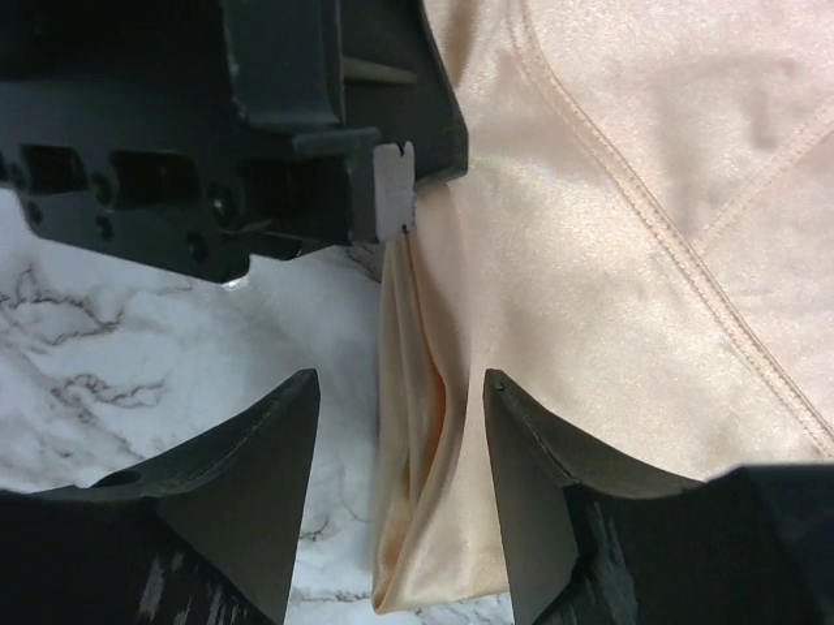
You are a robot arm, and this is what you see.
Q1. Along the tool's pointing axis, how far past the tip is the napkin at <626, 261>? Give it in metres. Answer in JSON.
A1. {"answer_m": 0.042}

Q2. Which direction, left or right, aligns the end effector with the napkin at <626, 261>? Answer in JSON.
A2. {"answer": "right"}

